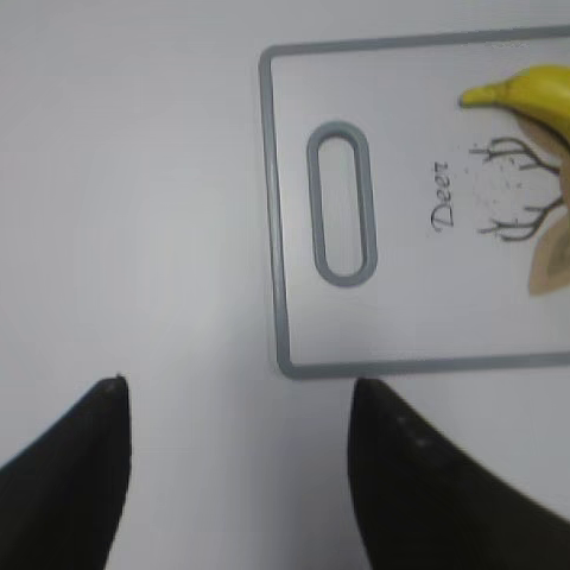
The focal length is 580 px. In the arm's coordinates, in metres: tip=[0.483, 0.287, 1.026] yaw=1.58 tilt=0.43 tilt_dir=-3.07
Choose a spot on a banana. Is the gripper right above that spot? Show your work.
Banana: pixel (556, 95)
Spot straight below the gripper: (243, 347)
Gap right in the image ~ 0.186 m
Gap up in the image ~ 0.154 m
Image right, in the arm's axes = (cos(yaw), sin(yaw)) = (cos(1.58), sin(1.58)) = (-0.009, 1.000)
Image up, in the arm's axes = (-sin(yaw), cos(yaw)) = (-1.000, -0.009)
Move = gap right * image right + gap up * image up = 0.186 * (-0.009, 1.000) + 0.154 * (-1.000, -0.009) = (-0.156, 0.185) m
Target = tip + move = (0.483, 0.287) + (-0.156, 0.185) = (0.327, 0.472) m
Length of the move = sqrt((-0.156)**2 + 0.185**2) = 0.242 m
Lined up (within 0.02 m)? 0.242 >= 0.02, so no
